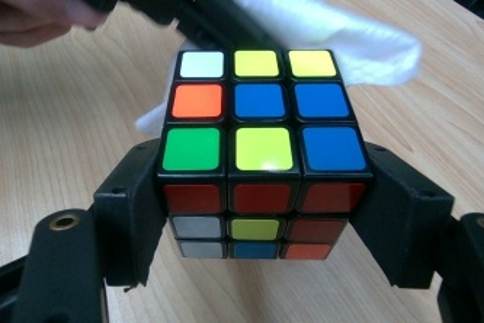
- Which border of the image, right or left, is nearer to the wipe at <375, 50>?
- right
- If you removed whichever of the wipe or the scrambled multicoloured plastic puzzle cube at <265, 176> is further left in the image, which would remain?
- the wipe
